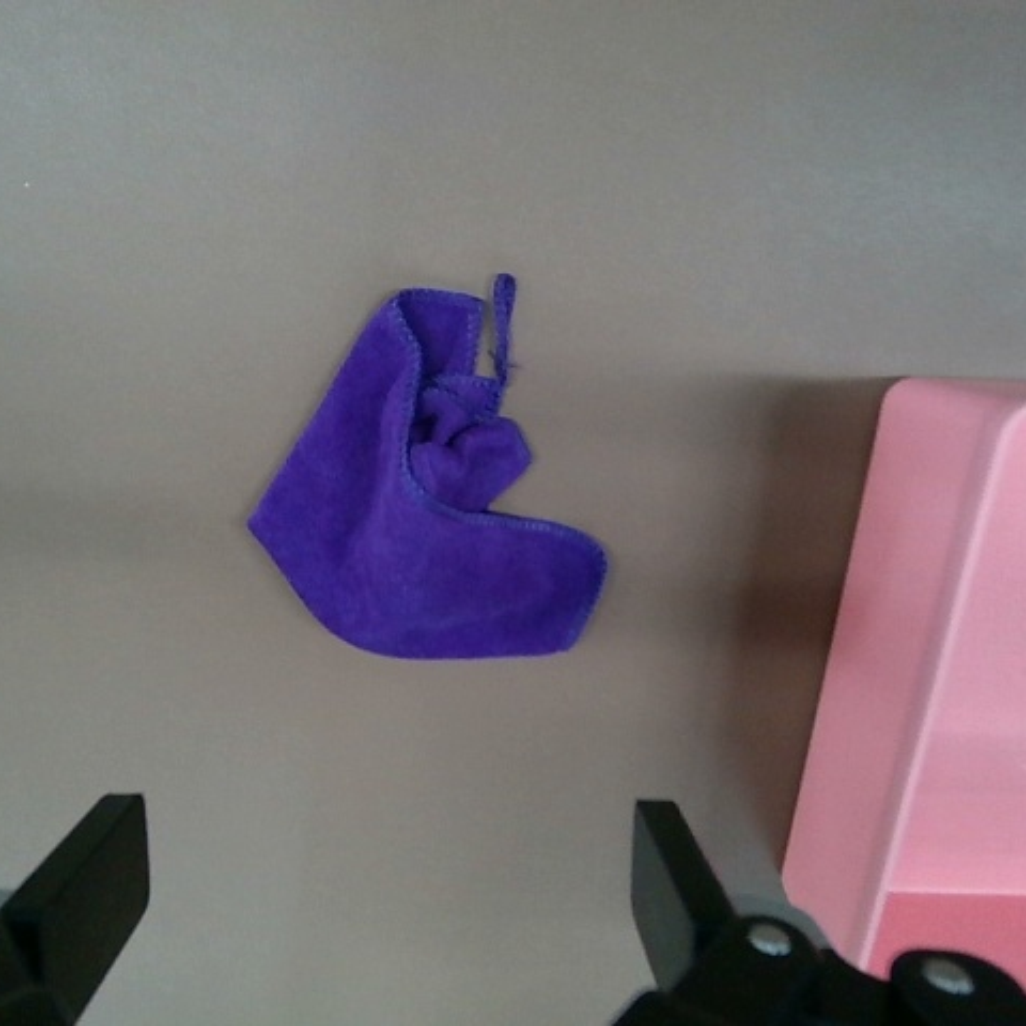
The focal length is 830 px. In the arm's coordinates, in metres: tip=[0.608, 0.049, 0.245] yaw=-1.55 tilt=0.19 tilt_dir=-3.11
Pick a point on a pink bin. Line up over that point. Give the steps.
Pink bin: pixel (965, 811)
Where the gripper would land: (423, 510)
Error right in the image ≈ 0.303 m
Error up in the image ≈ -0.195 m
Image right, in the arm's axes = (cos(yaw), sin(yaw)) = (cos(-1.55), sin(-1.55)) = (0.021, -1.000)
Image up, in the arm's axes = (-sin(yaw), cos(yaw)) = (1.000, 0.021)
Move = error right * image right + error up * image up = 0.303 * (0.021, -1.000) + (-0.195) * (1.000, 0.021) = (-0.189, -0.307) m
Target = tip + move = (0.608, 0.049) + (-0.189, -0.307) = (0.419, -0.258) m
Distance to move = sqrt((-0.189)^2 + (-0.307)^2) = 0.361 m
Lined up before the move (within 0.02 m)? 0.361 >= 0.02, so no
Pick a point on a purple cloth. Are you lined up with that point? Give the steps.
Purple cloth: pixel (375, 524)
Where the gripper would land: (423, 510)
Error right in the image ≈ -0.022 m
Error up in the image ≈ -0.012 m
Image right, in the arm's axes = (cos(yaw), sin(yaw)) = (cos(-1.55), sin(-1.55)) = (0.021, -1.000)
Image up, in the arm's axes = (-sin(yaw), cos(yaw)) = (1.000, 0.021)
Move = error right * image right + error up * image up = -0.022 * (0.021, -1.000) + (-0.012) * (1.000, 0.021) = (-0.012, 0.022) m
Target = tip + move = (0.608, 0.049) + (-0.012, 0.022) = (0.596, 0.071) m
Distance to move = sqrt((-0.012)^2 + 0.022^2) = 0.025 m
Lined up (within 0.02 m)? 0.025 >= 0.02, so no
